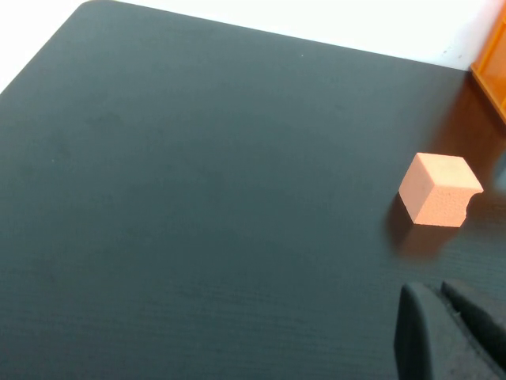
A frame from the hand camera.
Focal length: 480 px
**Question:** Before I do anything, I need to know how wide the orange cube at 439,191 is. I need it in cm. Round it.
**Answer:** Approximately 5 cm

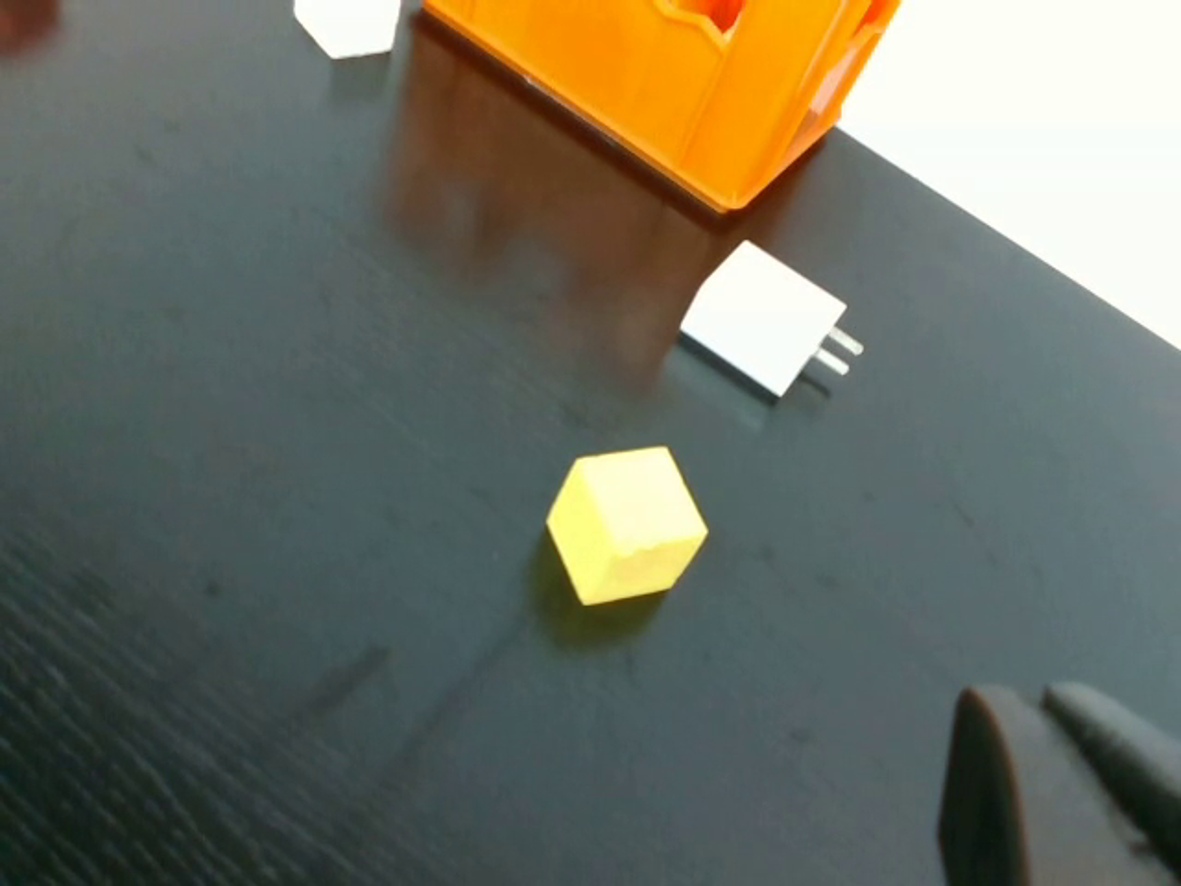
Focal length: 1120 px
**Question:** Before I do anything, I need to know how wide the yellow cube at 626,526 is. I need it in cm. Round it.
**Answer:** Approximately 5 cm

